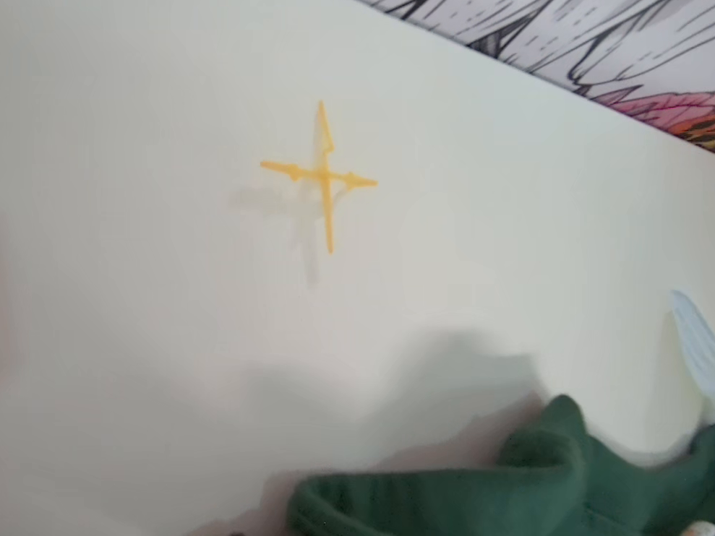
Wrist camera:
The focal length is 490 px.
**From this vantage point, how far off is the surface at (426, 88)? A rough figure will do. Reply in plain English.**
The surface at (426, 88) sits about 16 cm away.

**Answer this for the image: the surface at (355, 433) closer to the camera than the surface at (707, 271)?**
Yes.

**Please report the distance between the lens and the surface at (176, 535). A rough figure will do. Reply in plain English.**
I'd estimate 9 cm.

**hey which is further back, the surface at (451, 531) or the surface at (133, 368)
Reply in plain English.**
The surface at (451, 531), I'd say.

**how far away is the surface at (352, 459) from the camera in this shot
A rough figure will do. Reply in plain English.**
About 12 cm from the camera.

